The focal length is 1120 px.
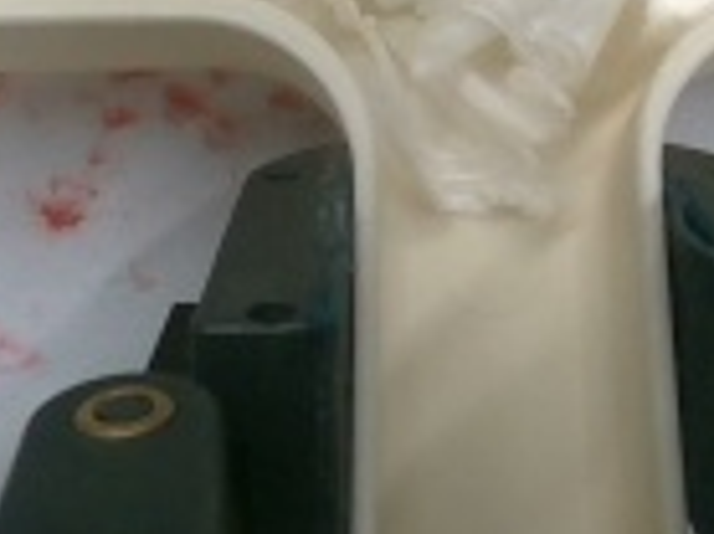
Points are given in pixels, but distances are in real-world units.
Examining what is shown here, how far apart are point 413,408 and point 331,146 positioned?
0.081ft

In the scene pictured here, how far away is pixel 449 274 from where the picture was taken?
4.00 inches

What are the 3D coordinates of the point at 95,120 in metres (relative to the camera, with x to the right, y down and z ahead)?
(-0.027, -0.015, 0.119)

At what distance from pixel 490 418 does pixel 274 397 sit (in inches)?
1.27

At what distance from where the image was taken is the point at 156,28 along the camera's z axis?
92mm

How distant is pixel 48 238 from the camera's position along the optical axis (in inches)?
4.62

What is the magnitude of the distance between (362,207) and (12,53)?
0.112 ft

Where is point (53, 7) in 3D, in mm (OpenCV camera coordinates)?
(-23, -20, 90)

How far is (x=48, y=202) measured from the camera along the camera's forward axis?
11.8 cm

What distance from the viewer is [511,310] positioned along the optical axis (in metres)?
0.101

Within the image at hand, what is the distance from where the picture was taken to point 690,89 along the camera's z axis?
0.349 ft

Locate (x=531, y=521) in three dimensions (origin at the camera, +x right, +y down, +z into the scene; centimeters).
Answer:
(1.6, 2.3, 9.9)

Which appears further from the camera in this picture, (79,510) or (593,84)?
(593,84)

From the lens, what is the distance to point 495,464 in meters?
0.100

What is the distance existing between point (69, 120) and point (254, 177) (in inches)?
1.21

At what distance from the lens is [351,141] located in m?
0.091

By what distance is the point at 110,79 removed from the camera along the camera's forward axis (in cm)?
11.8

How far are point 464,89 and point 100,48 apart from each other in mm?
32
